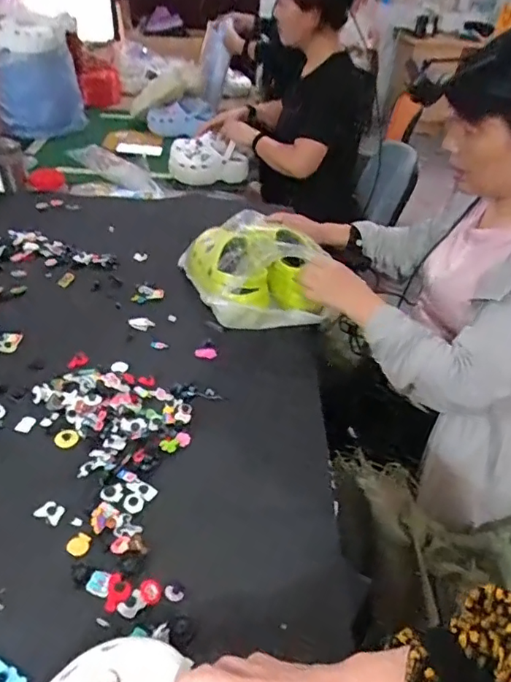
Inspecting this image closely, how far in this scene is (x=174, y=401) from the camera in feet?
2.683

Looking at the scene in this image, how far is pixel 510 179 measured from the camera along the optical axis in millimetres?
826

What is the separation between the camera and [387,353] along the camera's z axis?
850 millimetres

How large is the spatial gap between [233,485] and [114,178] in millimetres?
1501

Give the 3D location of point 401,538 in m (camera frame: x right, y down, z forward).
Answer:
(0.210, 0.284, 0.787)

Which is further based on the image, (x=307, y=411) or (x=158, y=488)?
(x=307, y=411)

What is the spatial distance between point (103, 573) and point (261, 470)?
26.4 centimetres

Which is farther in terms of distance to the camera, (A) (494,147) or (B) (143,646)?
(A) (494,147)

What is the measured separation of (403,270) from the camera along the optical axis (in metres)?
1.228

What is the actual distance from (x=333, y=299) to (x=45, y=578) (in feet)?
1.911

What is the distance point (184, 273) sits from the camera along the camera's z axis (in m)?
1.161

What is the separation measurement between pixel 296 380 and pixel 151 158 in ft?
5.305

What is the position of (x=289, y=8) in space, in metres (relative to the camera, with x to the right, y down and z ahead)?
(0.119, -1.170, 1.922)

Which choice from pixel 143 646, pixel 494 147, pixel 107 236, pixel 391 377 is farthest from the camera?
pixel 107 236

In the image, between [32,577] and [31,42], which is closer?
[32,577]

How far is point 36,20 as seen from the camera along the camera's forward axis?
2.072 meters

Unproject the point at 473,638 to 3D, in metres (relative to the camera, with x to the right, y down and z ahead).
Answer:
(0.138, 0.189, 0.347)

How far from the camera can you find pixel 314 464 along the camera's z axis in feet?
2.624

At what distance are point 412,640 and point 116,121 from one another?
8.261ft

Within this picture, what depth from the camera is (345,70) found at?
224.7 centimetres

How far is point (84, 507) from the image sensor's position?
0.661 m

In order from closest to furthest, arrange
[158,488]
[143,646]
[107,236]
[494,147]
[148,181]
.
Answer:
[143,646], [158,488], [494,147], [107,236], [148,181]

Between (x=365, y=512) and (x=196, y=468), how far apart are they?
0.837 ft
